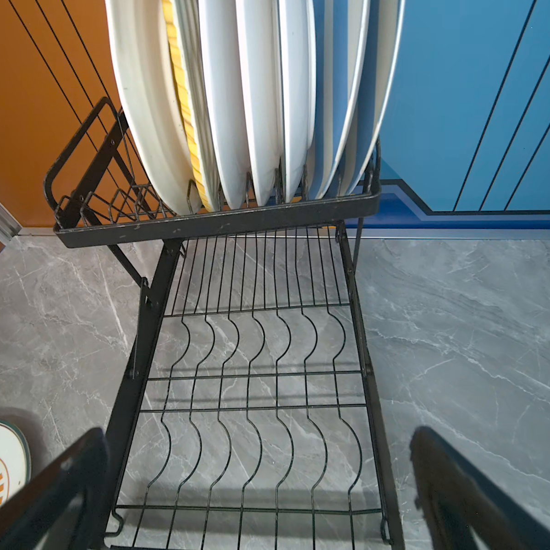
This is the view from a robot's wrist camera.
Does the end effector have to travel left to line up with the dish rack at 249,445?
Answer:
Yes.
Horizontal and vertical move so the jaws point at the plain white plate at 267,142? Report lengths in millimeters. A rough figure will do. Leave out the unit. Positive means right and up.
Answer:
(3, 66)
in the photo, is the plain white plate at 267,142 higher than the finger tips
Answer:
Yes.
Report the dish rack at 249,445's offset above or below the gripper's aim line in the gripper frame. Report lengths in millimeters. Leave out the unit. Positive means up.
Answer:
-249
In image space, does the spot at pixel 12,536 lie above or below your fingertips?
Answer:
Below.
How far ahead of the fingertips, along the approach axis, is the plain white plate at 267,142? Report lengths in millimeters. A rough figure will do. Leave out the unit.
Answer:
157
